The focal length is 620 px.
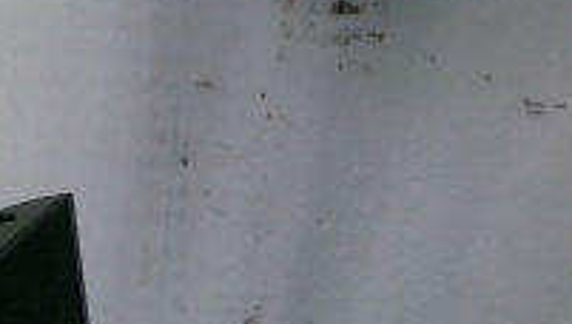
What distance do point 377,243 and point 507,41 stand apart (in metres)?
0.092

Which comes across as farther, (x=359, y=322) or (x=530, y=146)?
(x=359, y=322)

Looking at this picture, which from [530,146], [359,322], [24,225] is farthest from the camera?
[359,322]

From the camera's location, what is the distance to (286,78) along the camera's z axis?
0.793 ft

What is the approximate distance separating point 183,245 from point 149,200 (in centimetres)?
2.4

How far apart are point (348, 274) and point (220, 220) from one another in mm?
57

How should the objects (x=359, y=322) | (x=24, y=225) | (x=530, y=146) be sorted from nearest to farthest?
1. (x=24, y=225)
2. (x=530, y=146)
3. (x=359, y=322)

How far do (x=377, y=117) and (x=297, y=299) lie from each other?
82 millimetres

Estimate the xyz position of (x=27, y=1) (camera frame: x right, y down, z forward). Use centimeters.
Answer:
(-10.1, -6.2, 24.9)

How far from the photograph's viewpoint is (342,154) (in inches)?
9.60

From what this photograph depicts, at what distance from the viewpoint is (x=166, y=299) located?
0.263 meters

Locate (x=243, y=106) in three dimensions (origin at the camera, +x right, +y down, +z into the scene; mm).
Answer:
(-17, -21, 245)

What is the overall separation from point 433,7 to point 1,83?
0.569ft

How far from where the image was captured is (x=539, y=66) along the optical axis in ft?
0.754

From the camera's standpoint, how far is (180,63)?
0.805 ft

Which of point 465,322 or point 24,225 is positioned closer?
point 24,225

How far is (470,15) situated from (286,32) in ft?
0.226

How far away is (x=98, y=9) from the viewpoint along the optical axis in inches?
9.68

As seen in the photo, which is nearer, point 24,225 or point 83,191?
point 24,225

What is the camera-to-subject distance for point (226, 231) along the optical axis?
10.03 inches

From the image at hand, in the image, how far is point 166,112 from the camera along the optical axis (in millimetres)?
249

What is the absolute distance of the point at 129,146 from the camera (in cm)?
25.3

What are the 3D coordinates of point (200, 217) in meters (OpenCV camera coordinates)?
(-0.035, 0.023, 0.255)
